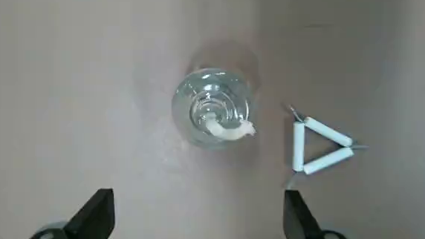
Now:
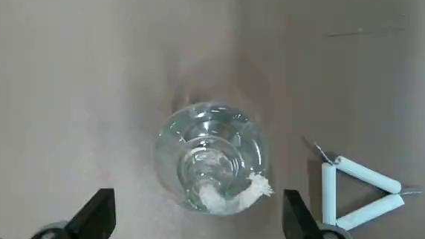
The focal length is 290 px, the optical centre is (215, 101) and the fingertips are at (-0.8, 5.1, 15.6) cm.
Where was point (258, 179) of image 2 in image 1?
[245, 123]
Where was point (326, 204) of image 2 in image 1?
[296, 153]
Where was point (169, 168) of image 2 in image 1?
[184, 112]
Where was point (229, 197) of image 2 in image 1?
[226, 128]
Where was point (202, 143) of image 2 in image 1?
[207, 94]
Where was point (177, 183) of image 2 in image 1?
[189, 123]
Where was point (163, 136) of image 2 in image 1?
[179, 93]
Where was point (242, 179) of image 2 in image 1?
[234, 122]
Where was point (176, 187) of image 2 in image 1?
[188, 127]
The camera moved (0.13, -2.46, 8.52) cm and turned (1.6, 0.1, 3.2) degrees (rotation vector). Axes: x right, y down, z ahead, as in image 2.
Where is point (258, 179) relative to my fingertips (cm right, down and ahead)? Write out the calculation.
In image 1: (245, 123)
Lens distortion: small
Without the rotation = (245, 123) rotated by (-1.6, -0.1, -3.2) degrees = (246, 129)
Shift in y = 129 - 179 = -50 px
Pixels from centre = 129 - 101 = 28 px
Depth = (focal length · move down - pixels from centre · move ahead) / shift = (290 · (-2.46) - 28 · 8.52) / (-50) = (-713.4 - 238.56) / (-50) = -951.96 / (-50) = 19.0 cm
Right of the camera = (x - centre x) · depth / focal length = (258 - 215) · 19.0 / 290 = 2.8 cm
Down from the camera = (y - centre y) · depth / focal length = (179 - 101) · 19.0 / 290 = 5.1 cm
Offset = (right, down, depth) - fingertips = (2.8, 5.1, 19.0) - (-0.8, 5.1, 15.6) = (3.6, 0.0, 3.4) cm
Would closing now pinch that exact spot? no
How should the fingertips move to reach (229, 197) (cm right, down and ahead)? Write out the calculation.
In image 1: (226, 128)
Lens distortion: small
Without the rotation = (226, 128) rotated by (-1.6, -0.1, -3.2) degrees = (227, 136)
Shift in y = 136 - 197 = -61 px
Pixels from centre = 136 - 101 = 35 px
Depth = (focal length · move down - pixels from centre · move ahead) / shift = (290 · (-2.46) - 35 · 8.52) / (-61) = (-713.4 - 298.2) / (-61) = -1011.6 / (-61) = 16.6 cm
Right of the camera = (x - centre x) · depth / focal length = (229 - 215) · 16.6 / 290 = 0.8 cm
Down from the camera = (y - centre y) · depth / focal length = (197 - 101) · 16.6 / 290 = 5.5 cm
Offset = (right, down, depth) - fingertips = (0.8, 5.5, 16.6) - (-0.8, 5.1, 15.6) = (1.6, 0.4, 1.0) cm
Would closing now pinch that exact spot? maybe
